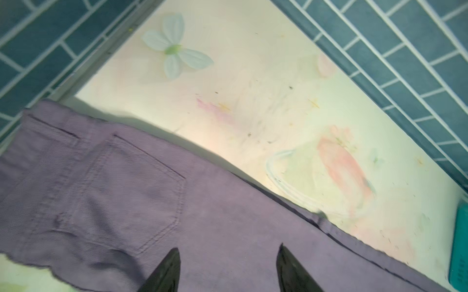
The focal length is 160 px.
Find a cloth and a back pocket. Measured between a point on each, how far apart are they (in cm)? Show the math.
Cloth: at (109, 197), depth ≈ 22.9 cm
Back pocket: at (125, 209), depth ≈ 23.4 cm
Difference in the image plane ≈ 2.6 cm
Depth difference = 23.4 - 22.9 = 0.5 cm
Distance = √(difference in the image plane² + depth difference²) = √(2.6² + 0.5²) = 2.6 cm
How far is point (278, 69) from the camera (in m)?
0.34
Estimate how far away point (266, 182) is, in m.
0.30
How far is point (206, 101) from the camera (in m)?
0.29
